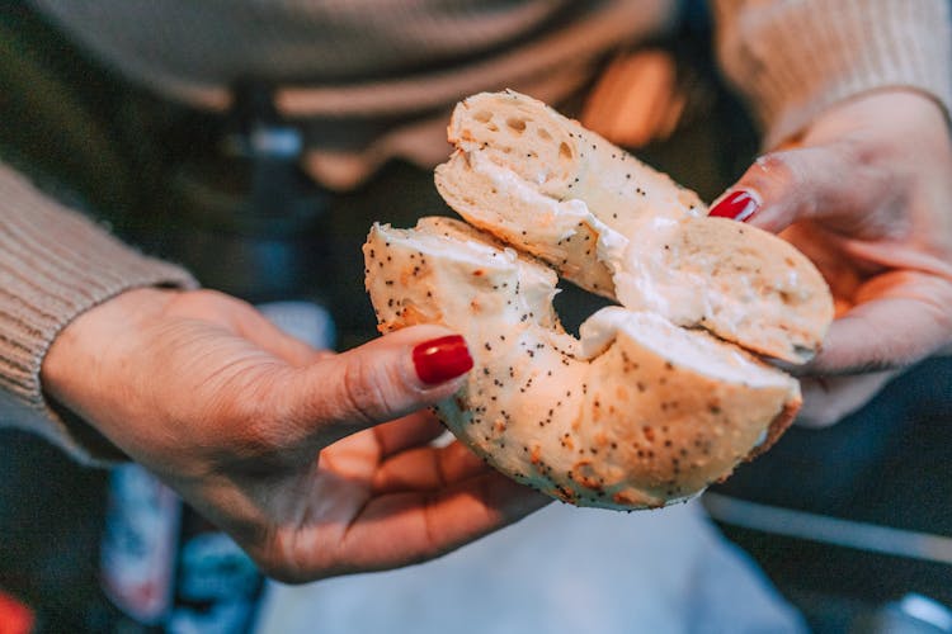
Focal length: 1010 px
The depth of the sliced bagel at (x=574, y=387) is 25.3cm.
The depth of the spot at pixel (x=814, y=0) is 37.4cm.
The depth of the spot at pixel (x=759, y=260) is 23.3cm.
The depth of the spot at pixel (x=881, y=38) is 35.4cm.
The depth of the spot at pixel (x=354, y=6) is 36.8cm.
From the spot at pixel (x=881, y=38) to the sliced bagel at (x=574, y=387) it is 19.3cm.
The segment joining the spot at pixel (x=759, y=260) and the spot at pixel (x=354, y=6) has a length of 20.1cm.
